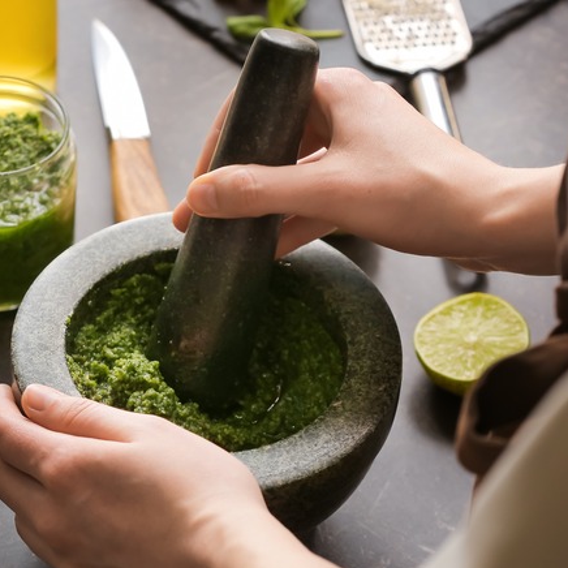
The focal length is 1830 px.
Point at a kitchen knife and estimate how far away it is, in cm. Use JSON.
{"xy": [125, 129], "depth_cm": 95.7}
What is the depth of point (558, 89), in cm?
105.7
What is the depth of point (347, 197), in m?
0.768
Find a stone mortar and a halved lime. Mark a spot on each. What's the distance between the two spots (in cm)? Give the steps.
Stone mortar: pixel (296, 456), depth: about 73.8 cm
Halved lime: pixel (468, 339), depth: about 87.6 cm
Difference in the image plane: about 9.9 cm
Depth difference = 87.6 - 73.8 = 13.8 cm
Straight-line distance = sqrt(difference in the image plane^2 + depth difference^2) = sqrt(9.9^2 + 13.8^2) = 17.0 cm
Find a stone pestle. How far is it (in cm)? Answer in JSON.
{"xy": [235, 245], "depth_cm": 76.9}
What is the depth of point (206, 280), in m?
0.774
